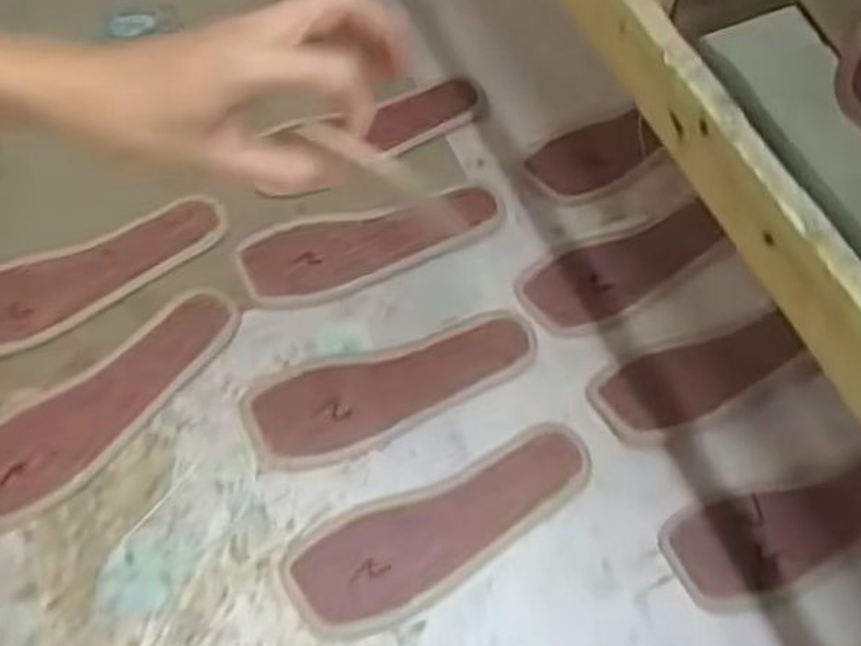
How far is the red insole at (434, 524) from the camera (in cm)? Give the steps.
Edges: (291, 598), (589, 465)
Actual size: about 20.6 cm
Size in pixels = sqrt((589 - 291)^2 + (598 - 465)^2) = 326 px
Focal length: about 880 px
Depth = focal length * actual size / size in pixels = 880 * 20.6 / 326 = 55.6 cm
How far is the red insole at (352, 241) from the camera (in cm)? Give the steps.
Edges: (241, 275), (499, 210)
Actual size: about 19.9 cm
Size in pixels = sqrt((499 - 241)^2 + (275 - 210)^2) = 266 px
Depth = focal length * actual size / size in pixels = 880 * 19.9 / 266 = 65.8 cm
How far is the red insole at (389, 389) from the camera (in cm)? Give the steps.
Edges: (251, 436), (532, 335)
Actual size: about 20.7 cm
Size in pixels = sqrt((532 - 251)^2 + (436 - 335)^2) = 299 px
Depth = focal length * actual size / size in pixels = 880 * 20.7 / 299 = 60.9 cm
